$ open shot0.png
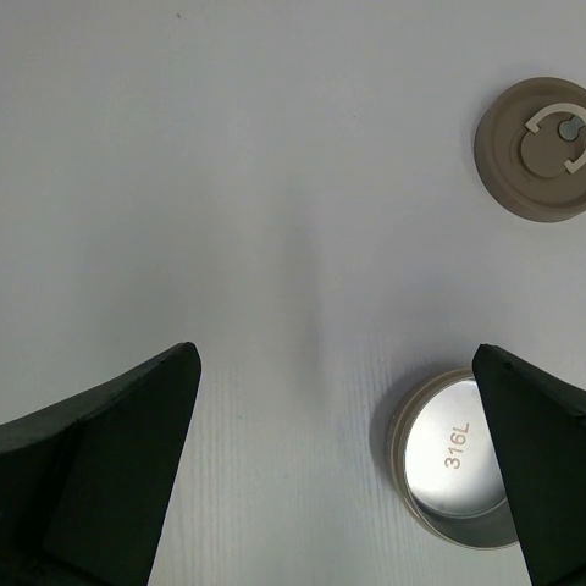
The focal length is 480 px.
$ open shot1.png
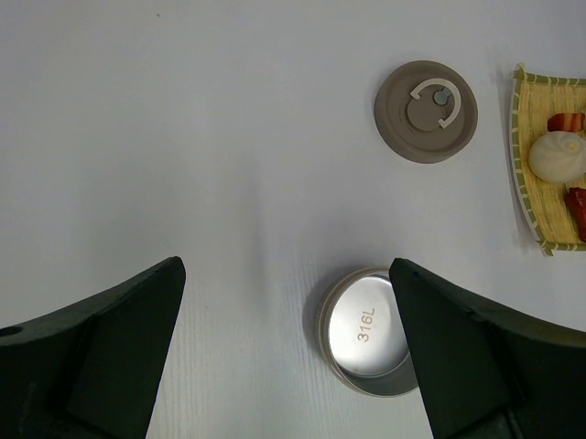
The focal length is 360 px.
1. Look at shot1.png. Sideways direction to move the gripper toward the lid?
right
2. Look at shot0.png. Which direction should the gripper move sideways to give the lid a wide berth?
left
